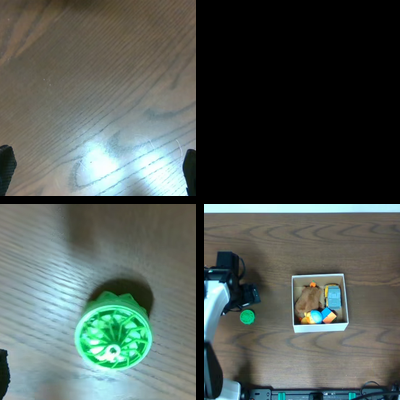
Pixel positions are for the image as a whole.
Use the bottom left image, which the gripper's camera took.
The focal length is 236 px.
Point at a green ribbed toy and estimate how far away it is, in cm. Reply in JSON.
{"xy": [113, 335], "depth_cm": 14.9}
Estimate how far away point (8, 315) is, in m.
0.175
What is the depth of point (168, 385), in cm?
19.9
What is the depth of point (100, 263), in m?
0.162
